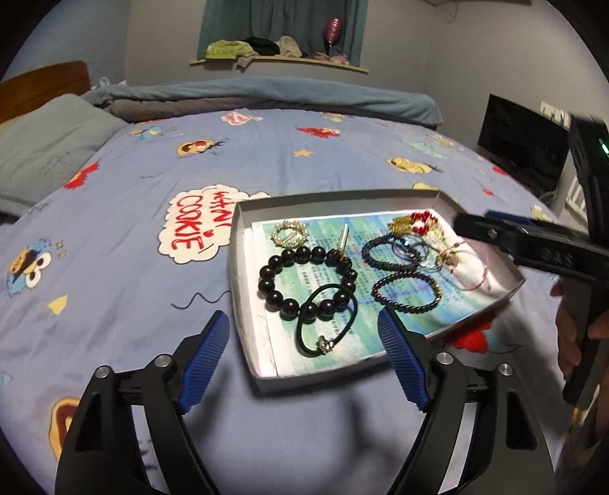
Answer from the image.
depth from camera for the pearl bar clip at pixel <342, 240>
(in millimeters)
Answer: I'd say 251 millimetres.
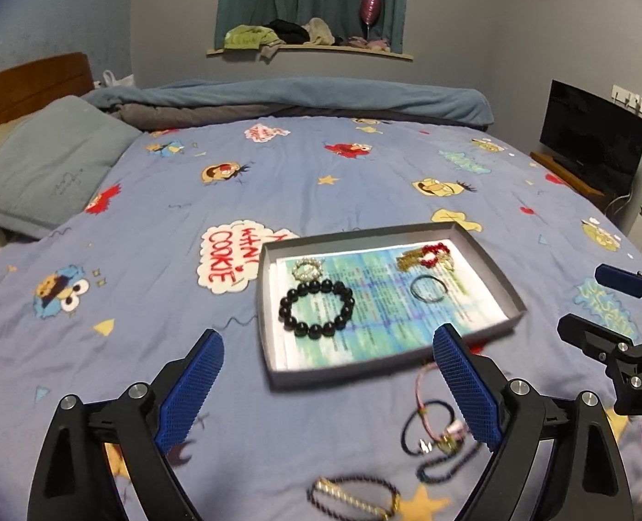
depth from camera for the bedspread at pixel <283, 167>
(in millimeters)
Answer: I'd say 633 millimetres.
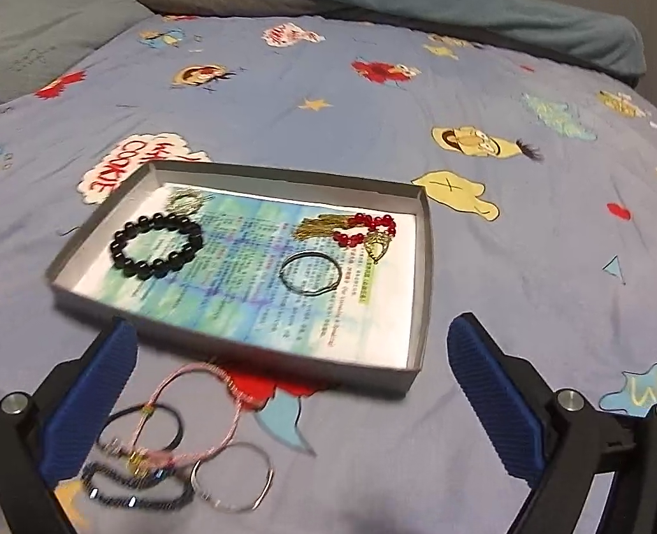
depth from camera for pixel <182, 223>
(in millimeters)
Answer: I'd say 349 millimetres.
